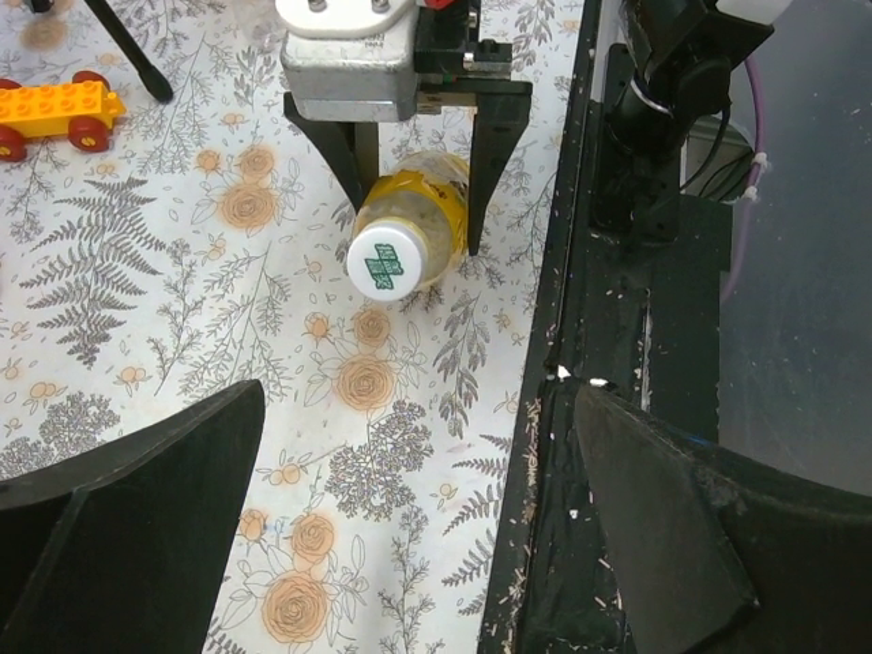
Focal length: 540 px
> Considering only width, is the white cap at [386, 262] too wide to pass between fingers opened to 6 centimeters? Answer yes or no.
No
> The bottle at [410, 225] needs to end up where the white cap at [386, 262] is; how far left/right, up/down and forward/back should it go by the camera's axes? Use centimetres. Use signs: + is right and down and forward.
(-0.9, 1.4, 0.0)
